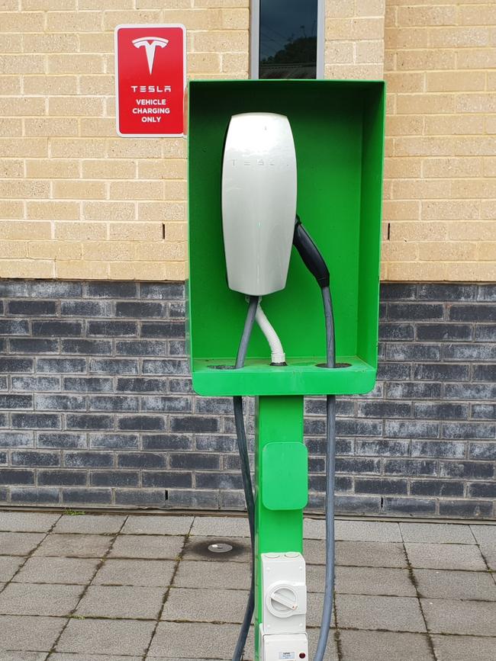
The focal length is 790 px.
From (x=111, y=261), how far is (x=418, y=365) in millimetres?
1862

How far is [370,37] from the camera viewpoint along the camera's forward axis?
4.20 meters

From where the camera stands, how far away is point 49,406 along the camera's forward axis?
15.3 ft

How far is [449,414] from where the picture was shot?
454 cm

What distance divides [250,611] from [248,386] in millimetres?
850

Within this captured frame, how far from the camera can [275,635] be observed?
2.36 metres

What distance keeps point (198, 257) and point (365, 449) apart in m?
2.47

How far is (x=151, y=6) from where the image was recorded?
169 inches

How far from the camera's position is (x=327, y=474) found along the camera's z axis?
7.63 ft

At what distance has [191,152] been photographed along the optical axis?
2.37 m

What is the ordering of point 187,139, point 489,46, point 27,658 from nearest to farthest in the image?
point 187,139, point 27,658, point 489,46

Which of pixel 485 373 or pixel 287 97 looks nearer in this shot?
pixel 287 97

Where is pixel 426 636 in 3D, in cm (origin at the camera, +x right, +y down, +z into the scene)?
(76, 130, 335)

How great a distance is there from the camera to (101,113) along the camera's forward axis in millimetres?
4422

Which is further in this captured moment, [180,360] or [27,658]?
[180,360]

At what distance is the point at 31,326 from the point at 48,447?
2.38 ft

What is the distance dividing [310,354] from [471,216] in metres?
2.26

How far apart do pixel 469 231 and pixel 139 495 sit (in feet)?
8.03

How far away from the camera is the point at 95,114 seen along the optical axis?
14.5ft

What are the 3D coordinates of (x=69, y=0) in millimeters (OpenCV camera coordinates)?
(-986, -1822, 4348)

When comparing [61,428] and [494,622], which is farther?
[61,428]

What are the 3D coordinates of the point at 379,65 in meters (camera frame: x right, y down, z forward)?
(0.70, -1.41, 4.20)

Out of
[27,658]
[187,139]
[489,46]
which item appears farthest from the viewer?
[489,46]
